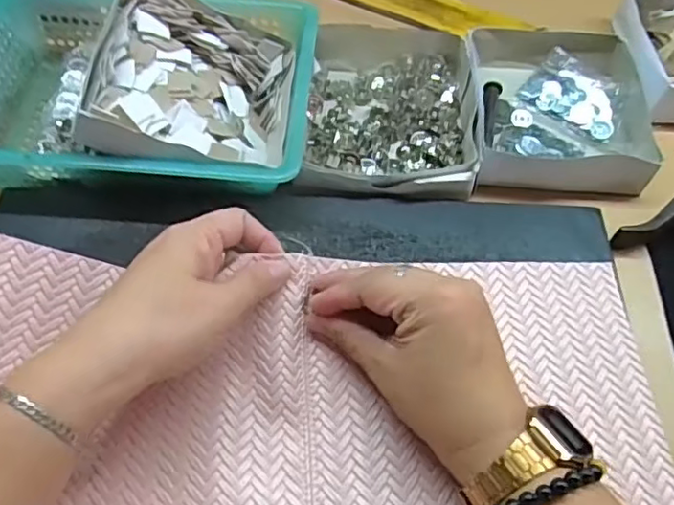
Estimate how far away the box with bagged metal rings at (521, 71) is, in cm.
48.7
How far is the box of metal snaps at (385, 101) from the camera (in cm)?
46.9
